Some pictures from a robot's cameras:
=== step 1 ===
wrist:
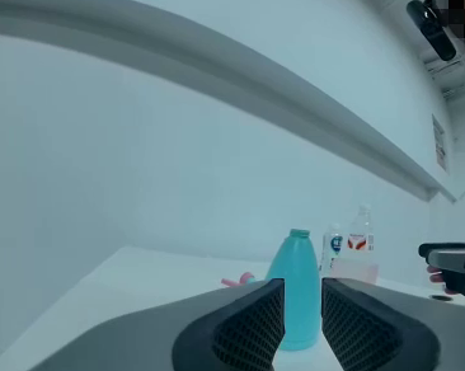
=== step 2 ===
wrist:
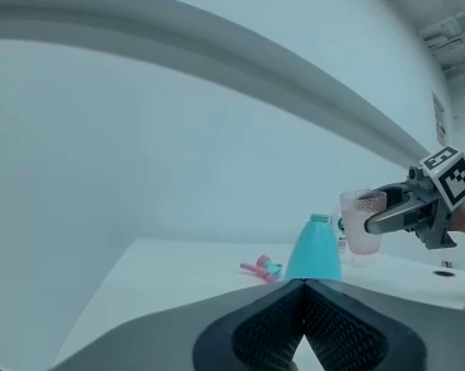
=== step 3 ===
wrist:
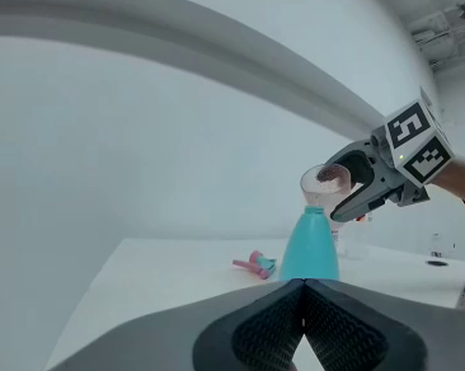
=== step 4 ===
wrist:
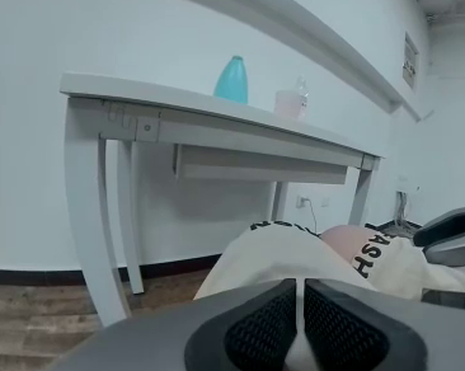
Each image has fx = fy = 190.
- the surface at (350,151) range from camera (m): 0.468
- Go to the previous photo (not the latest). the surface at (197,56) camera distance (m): 0.696
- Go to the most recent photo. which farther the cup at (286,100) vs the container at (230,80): cup
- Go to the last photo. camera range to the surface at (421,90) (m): 1.392
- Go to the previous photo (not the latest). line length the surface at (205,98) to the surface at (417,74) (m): 2.067
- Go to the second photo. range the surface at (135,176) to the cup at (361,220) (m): 0.657
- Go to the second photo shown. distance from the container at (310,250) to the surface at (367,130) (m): 1.109
